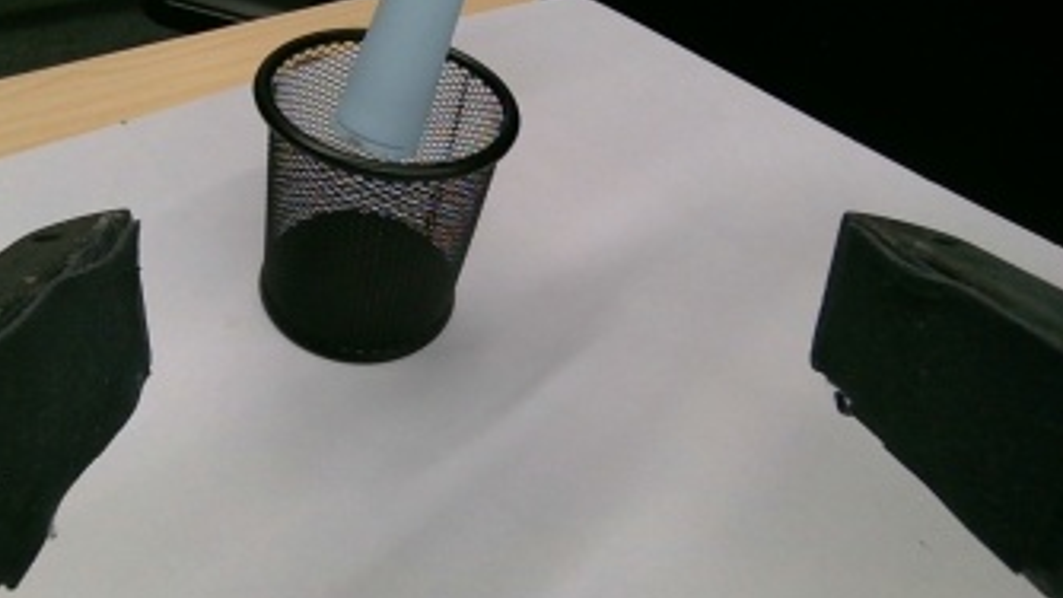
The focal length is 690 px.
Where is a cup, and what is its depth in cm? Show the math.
Position in the image: (373, 217)
Edges: (268, 195), (485, 195)
Apparent size = 485 − 268 = 217 px
Real size ≈ 7.5 cm
Depth = focal length × real size / apparent size = 690 × 7.5 / 217 = 23.8 cm
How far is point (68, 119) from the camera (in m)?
0.383
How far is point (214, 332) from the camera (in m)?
0.271
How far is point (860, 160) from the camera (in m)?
0.461
